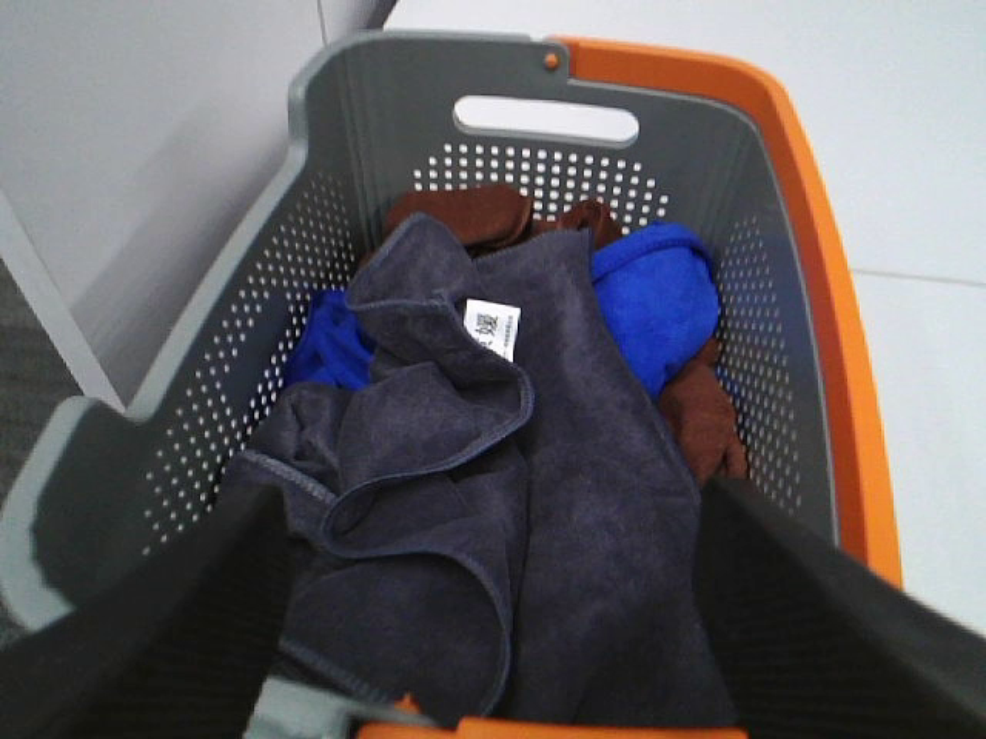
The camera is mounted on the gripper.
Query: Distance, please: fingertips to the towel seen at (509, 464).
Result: About 23.0 centimeters
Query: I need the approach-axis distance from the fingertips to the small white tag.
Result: About 23.2 centimeters
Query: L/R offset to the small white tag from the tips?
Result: Right: 0.4 centimeters
